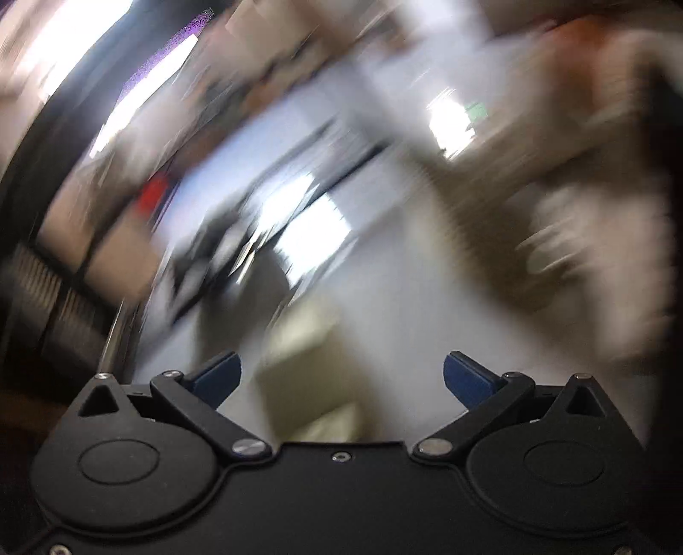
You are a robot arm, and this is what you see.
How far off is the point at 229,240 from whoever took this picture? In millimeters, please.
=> 532
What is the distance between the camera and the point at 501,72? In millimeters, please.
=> 554
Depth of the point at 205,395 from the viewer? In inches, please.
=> 4.0
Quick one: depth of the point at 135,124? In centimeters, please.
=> 228.8
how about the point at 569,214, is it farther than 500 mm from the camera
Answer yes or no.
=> no
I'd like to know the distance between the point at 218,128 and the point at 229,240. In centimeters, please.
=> 260.1
